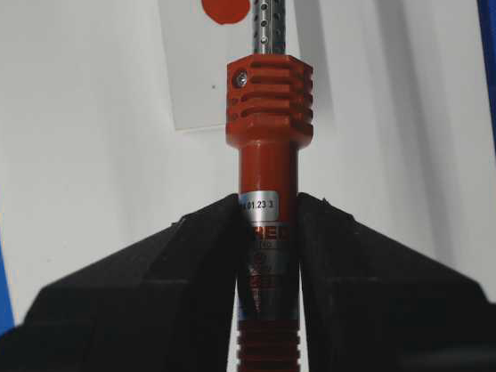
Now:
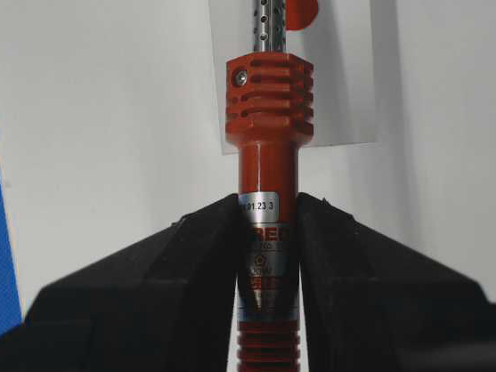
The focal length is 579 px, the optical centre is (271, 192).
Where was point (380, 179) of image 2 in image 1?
[321, 155]
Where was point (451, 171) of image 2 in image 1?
[381, 146]
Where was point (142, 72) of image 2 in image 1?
[116, 72]
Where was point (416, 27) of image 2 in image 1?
[344, 26]
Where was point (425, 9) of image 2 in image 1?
[351, 11]
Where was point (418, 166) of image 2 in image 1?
[353, 143]
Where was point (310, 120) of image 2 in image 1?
on the gripper
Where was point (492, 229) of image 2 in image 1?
[420, 194]
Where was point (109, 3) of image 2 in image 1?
[87, 15]
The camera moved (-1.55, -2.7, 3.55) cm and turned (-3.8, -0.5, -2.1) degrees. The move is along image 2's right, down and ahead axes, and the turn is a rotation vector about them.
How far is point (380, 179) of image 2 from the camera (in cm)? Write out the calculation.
Match in image 1: (321, 155)
Lens distortion: small
With the camera's turn undone = (321, 155) rotated by (3.8, 0.5, 2.1) degrees = (328, 118)
Disparity in y = 118 - 179 = -61 px
Pixels from centre = 118 - 192 = -74 px
Depth = (focal length * move down - pixels from centre * move ahead) / disparity = (579 * (-2.7) - (-74) * 3.55) / (-61) = (-1563.3 - (-262.7)) / (-61) = -1300.6 / (-61) = 21.3 cm
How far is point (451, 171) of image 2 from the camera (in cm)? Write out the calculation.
Match in image 1: (381, 146)
Lens distortion: small
With the camera's turn undone = (381, 146) rotated by (3.8, 0.5, 2.1) degrees = (389, 111)
Disparity in x = 389 - 451 = -62 px
Pixels from centre = 389 - 271 = 118 px
Depth = (focal length * move right - pixels from centre * move ahead) / disparity = (579 * (-1.55) - 118 * 3.55) / (-62) = (-897.45 - 418.9) / (-62) = -1316.35 / (-62) = 21.2 cm
